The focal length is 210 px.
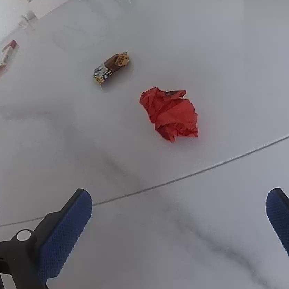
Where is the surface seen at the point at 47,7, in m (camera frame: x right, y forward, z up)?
(-0.377, 0.595, 0.475)

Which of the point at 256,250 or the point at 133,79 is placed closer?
the point at 256,250

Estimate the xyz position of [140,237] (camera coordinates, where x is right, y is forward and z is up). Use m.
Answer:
(-0.006, 0.211, -0.098)

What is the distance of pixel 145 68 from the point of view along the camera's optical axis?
30.4cm

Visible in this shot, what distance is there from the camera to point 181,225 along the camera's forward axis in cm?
20.1

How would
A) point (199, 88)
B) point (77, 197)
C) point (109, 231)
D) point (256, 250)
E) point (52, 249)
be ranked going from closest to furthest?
point (52, 249)
point (77, 197)
point (256, 250)
point (109, 231)
point (199, 88)

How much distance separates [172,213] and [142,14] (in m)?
0.38

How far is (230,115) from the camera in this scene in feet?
0.74

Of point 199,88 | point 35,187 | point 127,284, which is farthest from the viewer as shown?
point 35,187

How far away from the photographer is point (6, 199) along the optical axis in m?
0.31

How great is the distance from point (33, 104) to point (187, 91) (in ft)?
0.99

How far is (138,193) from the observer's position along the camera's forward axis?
23.1 centimetres

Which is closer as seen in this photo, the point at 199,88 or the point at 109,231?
the point at 109,231

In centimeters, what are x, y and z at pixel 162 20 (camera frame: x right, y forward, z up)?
(2.7, 34.6, 23.0)

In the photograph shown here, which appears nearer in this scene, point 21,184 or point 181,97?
point 181,97

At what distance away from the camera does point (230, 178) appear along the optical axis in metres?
0.20

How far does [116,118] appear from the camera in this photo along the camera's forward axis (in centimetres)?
28.3

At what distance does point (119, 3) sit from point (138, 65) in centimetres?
25.8

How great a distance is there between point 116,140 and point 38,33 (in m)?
0.55

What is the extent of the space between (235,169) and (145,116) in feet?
0.42

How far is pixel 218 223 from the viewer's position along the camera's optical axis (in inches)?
7.40

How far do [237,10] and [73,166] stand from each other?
0.37m

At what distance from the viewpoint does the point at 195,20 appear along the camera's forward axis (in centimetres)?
31.4
